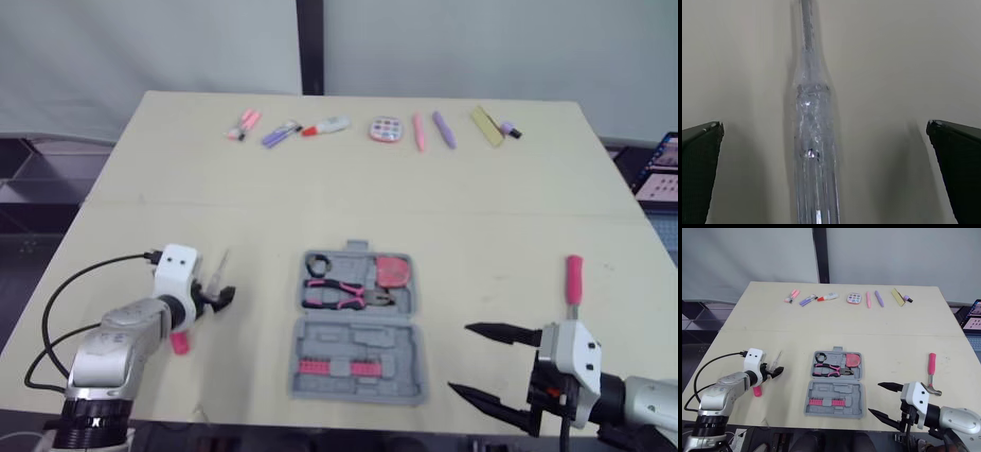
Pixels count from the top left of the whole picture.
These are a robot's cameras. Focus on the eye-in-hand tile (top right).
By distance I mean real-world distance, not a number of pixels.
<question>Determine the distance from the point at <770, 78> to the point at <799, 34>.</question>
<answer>~2 centimeters</answer>
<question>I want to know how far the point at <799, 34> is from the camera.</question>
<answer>~13 centimeters</answer>
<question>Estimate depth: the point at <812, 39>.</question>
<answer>~12 centimeters</answer>
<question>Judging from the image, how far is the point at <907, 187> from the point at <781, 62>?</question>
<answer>~7 centimeters</answer>
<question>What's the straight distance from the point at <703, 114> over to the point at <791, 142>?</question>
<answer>~4 centimeters</answer>
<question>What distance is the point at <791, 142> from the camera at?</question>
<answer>~12 centimeters</answer>
